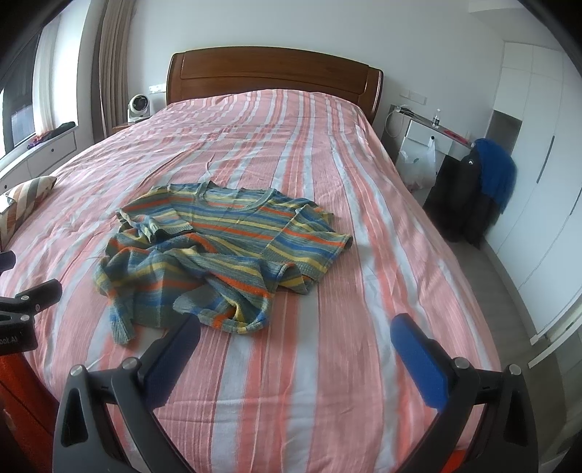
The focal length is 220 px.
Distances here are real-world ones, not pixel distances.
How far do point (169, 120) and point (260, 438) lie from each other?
1543 mm

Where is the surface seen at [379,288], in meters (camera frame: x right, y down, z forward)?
(0.136, 0.064, 0.330)

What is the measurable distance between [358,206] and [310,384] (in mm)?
401

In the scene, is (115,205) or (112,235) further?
(115,205)

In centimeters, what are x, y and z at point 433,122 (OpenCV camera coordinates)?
(116.8, -103.9, 138.6)

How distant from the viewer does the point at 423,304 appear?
0.31m

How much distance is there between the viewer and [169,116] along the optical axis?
3.912 ft

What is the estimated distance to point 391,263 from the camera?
1.231ft

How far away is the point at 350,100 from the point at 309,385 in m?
1.91

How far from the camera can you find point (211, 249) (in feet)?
1.04

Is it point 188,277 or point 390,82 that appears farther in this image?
point 390,82

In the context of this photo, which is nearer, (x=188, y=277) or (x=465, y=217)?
(x=188, y=277)

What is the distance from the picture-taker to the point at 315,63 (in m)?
1.33

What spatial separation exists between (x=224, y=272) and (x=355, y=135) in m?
1.25

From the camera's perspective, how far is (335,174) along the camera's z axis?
634mm

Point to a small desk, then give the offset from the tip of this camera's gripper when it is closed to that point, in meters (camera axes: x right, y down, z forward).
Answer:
(426, 137), offset (0.965, -0.830, 1.141)

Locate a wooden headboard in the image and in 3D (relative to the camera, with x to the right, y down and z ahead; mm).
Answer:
(273,78), at (-153, -1350, 1427)

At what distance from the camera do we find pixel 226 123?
1055mm

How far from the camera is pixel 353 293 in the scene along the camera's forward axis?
1.045ft
